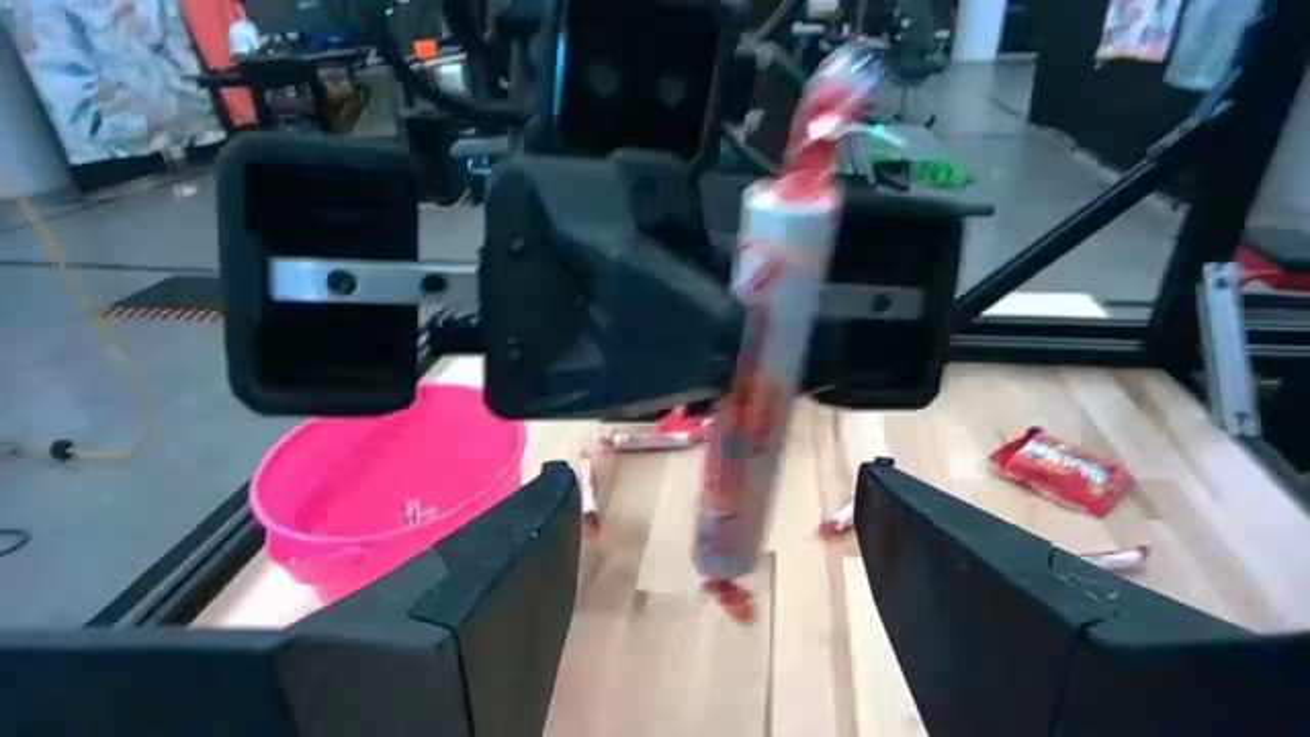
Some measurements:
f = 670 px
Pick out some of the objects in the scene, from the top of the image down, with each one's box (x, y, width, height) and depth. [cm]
1. floral cloth: [0, 0, 225, 166], 485.2 cm
2. pink plastic bucket: [250, 383, 274, 221], 41.1 cm
3. red candy packet: [989, 426, 145, 92], 48.6 cm

